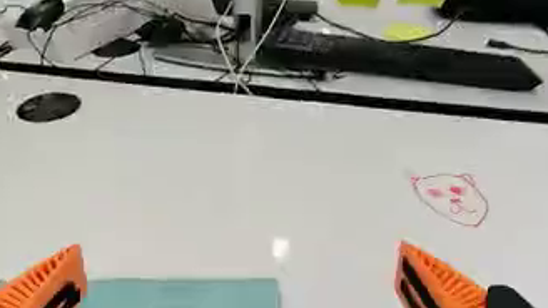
Destination is the small red drawing. Moving the keyboard at 296,49 there: closer to the camera or farther from the camera? Answer: closer
The small red drawing doesn't move. Which way, right or left, does the keyboard at 296,49 need to travel in the image to reach it? Answer: right
Fingers open to 0.05 m. Is the small red drawing too wide for them? Answer: yes
